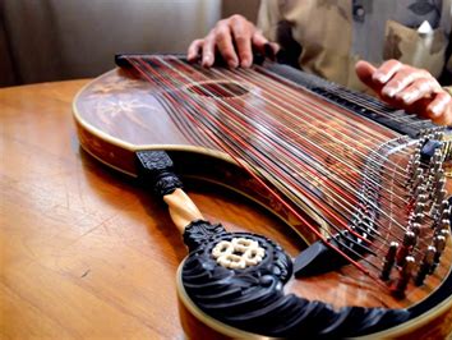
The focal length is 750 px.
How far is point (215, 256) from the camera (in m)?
0.65
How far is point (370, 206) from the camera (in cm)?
72.6
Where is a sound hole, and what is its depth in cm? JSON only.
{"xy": [217, 90], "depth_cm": 99.5}
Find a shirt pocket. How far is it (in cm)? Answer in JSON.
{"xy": [415, 47], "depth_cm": 118.2}
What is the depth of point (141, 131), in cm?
86.2
